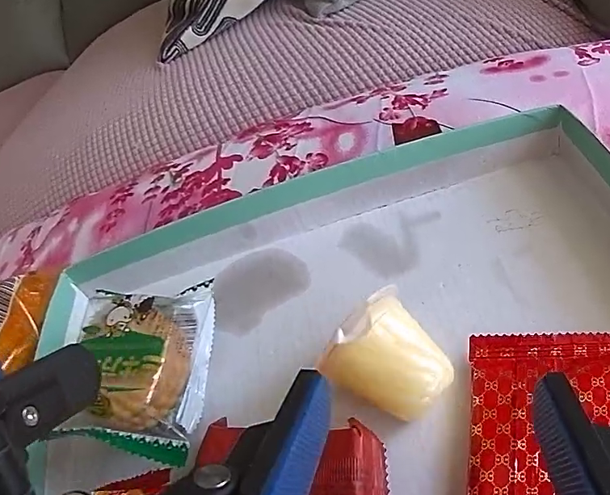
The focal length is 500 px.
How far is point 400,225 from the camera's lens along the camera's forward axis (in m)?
0.237

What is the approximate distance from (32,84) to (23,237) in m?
0.630

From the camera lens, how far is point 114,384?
0.166m

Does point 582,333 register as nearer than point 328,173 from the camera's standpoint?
Yes

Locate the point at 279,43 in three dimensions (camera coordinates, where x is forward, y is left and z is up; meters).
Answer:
(0.414, 0.029, 0.178)

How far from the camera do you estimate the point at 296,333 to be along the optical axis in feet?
0.705

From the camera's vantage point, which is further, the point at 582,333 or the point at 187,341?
the point at 187,341

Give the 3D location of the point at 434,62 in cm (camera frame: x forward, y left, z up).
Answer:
(34.9, -9.3, 14.1)

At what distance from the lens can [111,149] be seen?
41.6cm

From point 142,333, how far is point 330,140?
169 mm

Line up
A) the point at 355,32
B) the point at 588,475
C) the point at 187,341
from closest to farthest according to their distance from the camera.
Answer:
1. the point at 588,475
2. the point at 187,341
3. the point at 355,32

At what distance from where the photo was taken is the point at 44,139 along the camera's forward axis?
0.489 m

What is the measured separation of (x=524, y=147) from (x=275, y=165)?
14.6cm

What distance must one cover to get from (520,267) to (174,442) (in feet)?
0.506

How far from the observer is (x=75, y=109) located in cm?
50.1

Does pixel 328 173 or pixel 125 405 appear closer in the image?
pixel 125 405

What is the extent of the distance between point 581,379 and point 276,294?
140mm

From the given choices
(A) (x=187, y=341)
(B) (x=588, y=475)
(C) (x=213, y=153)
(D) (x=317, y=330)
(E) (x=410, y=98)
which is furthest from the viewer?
(C) (x=213, y=153)

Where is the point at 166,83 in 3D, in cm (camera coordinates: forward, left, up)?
(44.1, 13.6, 15.1)

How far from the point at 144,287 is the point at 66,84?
1.703 feet

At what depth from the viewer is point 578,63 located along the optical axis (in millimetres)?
278

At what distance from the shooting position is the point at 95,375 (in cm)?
14.5

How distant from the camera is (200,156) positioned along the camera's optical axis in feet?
1.121
